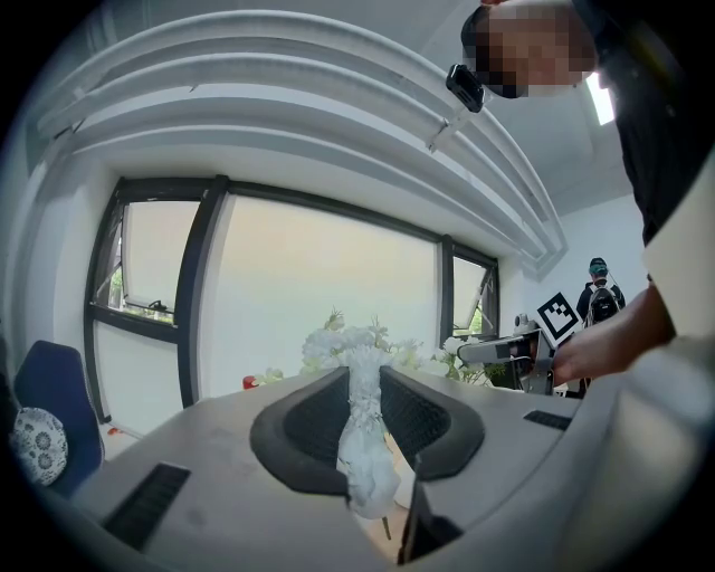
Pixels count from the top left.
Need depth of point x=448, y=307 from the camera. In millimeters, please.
1151 millimeters
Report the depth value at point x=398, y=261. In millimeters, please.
1117 millimeters
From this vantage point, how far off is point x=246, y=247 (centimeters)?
78.2 centimeters
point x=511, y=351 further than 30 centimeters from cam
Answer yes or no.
no
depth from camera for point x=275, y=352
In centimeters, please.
79.8 centimeters
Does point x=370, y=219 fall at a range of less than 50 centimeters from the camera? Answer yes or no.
no
